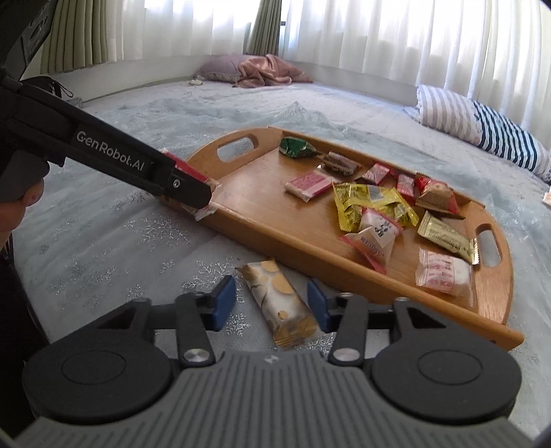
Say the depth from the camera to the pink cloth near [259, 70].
It's 41.4 in away.
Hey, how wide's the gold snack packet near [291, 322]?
Somewhere near 1.0 in.
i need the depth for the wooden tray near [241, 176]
The depth is 11.7 in.
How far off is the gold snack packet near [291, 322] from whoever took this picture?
It's 5.6 in away.
